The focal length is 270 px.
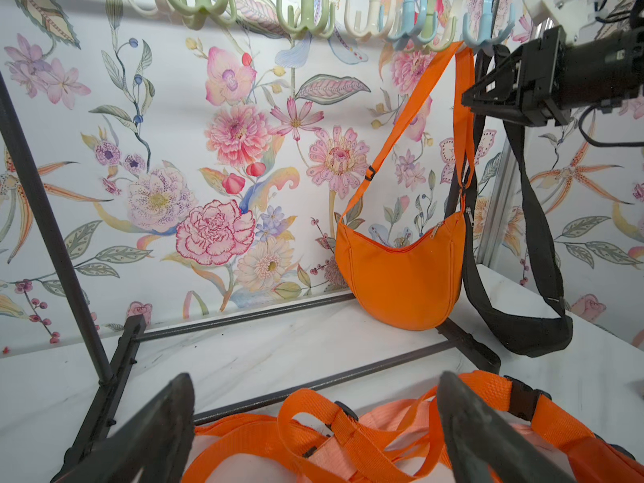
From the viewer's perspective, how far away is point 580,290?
0.634 m

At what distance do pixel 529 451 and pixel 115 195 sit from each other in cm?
58.7

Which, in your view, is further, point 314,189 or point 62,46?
point 314,189

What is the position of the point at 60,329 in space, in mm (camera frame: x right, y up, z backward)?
(-492, -154, -503)

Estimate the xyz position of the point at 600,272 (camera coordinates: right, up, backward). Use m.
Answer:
(0.601, -0.062, -0.597)

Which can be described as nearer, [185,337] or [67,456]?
[67,456]

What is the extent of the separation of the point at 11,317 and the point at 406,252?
738 millimetres

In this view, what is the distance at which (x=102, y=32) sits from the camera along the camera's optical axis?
15.45 inches

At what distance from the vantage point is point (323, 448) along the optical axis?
0.299m

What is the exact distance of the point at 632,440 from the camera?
1.206 feet

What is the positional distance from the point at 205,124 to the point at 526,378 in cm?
67.7

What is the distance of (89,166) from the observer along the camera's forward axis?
1.438 feet

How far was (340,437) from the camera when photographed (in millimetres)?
301

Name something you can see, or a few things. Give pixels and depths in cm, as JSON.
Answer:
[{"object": "black bag", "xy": [528, 330], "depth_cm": 39.8}, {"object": "orange crescent bag", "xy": [402, 280], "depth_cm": 53.7}]

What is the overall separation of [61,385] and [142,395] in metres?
0.131

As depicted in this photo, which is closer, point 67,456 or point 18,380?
point 67,456

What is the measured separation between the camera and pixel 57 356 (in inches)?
17.81

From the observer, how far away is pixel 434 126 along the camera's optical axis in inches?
25.55
